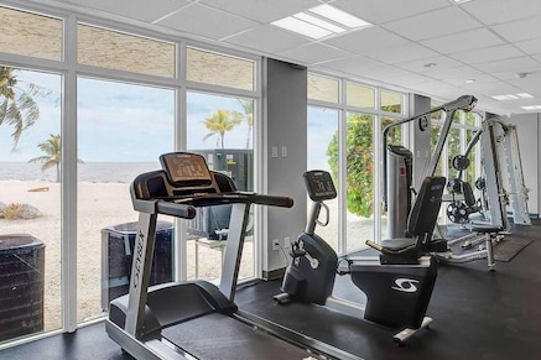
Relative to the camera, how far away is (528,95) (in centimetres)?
724

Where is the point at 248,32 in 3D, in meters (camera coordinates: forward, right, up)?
(3.94, -0.21, 1.43)

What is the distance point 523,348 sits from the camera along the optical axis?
120 inches

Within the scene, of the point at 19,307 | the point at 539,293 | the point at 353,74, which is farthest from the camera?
the point at 353,74

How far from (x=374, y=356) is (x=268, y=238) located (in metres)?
2.24

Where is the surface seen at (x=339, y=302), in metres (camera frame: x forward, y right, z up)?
(3.86, 0.65, -1.13)

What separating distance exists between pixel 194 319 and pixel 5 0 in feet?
9.37

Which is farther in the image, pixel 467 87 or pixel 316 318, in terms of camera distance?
pixel 467 87

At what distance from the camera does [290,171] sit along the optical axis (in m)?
5.24

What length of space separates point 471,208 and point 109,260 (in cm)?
594

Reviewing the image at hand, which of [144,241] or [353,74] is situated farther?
[353,74]

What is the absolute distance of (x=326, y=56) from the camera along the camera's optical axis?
15.7 ft

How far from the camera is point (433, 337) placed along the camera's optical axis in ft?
10.9

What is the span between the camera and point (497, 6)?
3098mm

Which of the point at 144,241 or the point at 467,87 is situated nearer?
the point at 144,241

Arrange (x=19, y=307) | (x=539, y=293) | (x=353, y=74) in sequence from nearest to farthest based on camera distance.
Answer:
(x=19, y=307) < (x=539, y=293) < (x=353, y=74)

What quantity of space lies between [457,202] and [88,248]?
599cm

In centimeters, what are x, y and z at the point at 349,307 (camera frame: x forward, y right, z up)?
(376, 73, -115)

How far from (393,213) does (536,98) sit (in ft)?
14.3

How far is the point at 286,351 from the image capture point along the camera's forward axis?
275cm

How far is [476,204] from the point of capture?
24.0 ft

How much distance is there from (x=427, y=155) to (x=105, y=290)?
6.17 meters

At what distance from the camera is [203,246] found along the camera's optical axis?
4.69m
